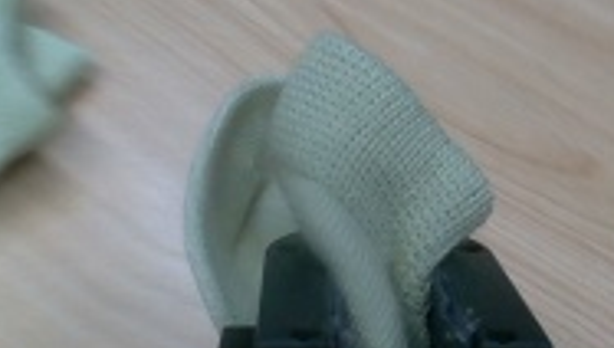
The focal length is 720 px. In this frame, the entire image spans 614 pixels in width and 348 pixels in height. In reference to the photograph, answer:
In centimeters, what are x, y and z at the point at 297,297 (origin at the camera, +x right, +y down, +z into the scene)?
(-0.1, 1.5, 8.5)

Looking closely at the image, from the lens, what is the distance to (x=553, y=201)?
19.6 cm

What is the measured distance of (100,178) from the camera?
0.191m

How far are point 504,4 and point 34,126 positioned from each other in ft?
0.501

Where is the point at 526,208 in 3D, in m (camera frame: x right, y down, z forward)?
(0.060, 0.010, 0.194)

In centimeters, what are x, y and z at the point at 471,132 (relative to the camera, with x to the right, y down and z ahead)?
(4.7, -1.1, 20.8)

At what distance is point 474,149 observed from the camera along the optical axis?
205mm

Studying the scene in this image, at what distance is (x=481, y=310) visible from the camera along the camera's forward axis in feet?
0.268

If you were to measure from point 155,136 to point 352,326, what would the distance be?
0.411ft

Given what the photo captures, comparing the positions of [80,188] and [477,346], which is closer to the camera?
[477,346]

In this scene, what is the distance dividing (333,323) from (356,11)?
0.558ft

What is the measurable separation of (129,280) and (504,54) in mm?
134

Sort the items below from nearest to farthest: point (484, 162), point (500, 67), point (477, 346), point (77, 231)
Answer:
point (477, 346)
point (77, 231)
point (484, 162)
point (500, 67)

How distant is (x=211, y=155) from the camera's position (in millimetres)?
107

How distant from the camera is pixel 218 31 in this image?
8.92 inches

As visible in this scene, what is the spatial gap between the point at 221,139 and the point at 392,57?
12.5 centimetres

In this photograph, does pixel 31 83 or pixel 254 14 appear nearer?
pixel 31 83

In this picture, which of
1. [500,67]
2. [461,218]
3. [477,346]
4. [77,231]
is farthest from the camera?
[500,67]

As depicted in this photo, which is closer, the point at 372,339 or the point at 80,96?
the point at 372,339

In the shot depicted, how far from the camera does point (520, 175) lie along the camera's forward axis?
201 mm

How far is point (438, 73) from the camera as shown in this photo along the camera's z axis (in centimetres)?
22.1

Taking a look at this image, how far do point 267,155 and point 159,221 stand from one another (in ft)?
0.274

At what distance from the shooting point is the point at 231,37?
22.5cm
